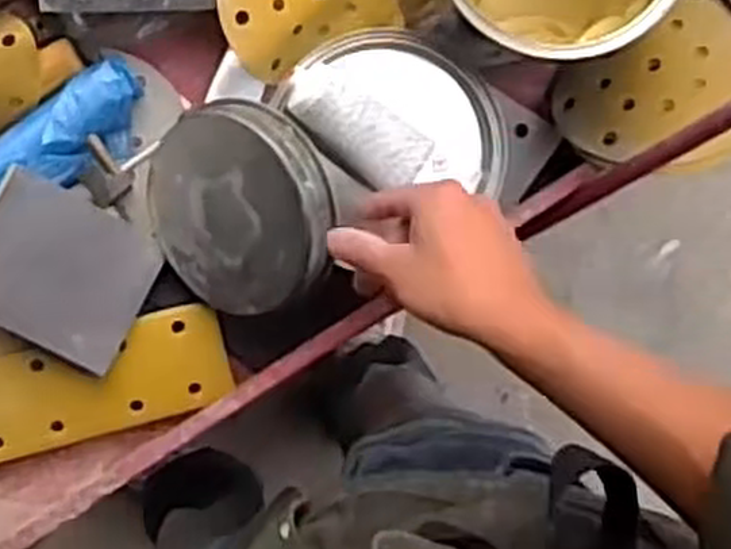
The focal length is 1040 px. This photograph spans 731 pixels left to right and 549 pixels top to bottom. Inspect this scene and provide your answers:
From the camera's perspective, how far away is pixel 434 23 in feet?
2.363

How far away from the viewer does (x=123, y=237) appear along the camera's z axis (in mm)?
680

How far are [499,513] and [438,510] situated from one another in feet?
0.099

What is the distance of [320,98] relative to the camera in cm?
61.4

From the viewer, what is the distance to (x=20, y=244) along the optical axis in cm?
65.3

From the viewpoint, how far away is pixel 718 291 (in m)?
1.463

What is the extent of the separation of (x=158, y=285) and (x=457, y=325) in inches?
9.84

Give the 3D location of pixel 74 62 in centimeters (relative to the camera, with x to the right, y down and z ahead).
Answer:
(-19.6, -14.2, 67.5)

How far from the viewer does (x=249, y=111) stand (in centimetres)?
63.2

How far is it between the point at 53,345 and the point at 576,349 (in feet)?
1.132

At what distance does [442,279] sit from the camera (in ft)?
1.791

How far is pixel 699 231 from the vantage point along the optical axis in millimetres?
1449

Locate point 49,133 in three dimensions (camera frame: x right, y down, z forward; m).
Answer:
(-0.211, -0.094, 0.670)

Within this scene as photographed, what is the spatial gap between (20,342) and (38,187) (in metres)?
0.108

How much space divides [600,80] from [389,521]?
1.128 ft

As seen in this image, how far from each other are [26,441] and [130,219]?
0.169 metres

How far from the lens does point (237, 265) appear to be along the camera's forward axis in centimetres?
66.0

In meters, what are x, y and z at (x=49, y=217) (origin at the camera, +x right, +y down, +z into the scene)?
(-0.207, -0.037, 0.659)
